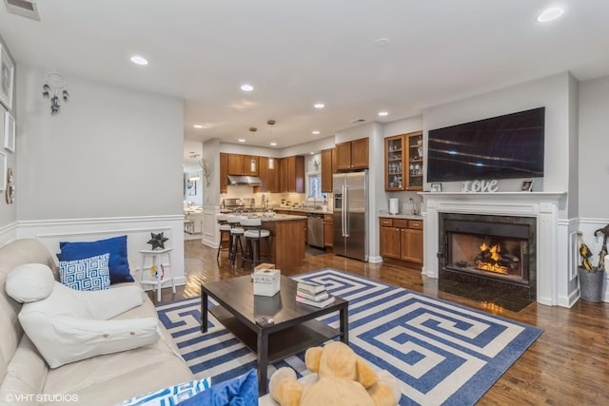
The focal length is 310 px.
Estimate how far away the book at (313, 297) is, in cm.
232.4
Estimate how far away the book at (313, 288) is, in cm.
235.2
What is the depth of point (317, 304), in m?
2.318
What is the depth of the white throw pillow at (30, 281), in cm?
139.7
